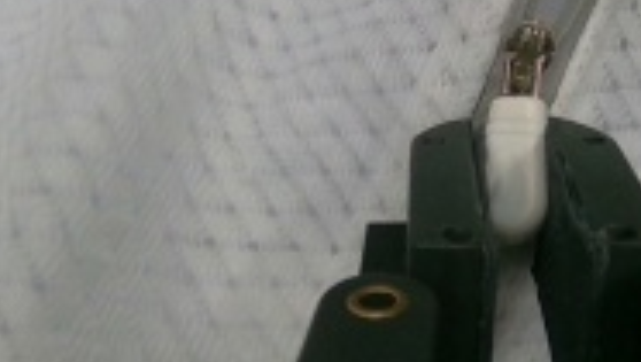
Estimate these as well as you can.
i need the depth for the spot at pixel 87,60
(Unit: inches) Return JSON.
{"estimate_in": 6.0}

Depth estimate for the brass slider at 528,53, please. (Unit: inches) Return JSON.
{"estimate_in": 4.2}

depth of the spot at pixel 53,325
(Unit: inches) Return JSON.
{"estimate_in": 5.0}

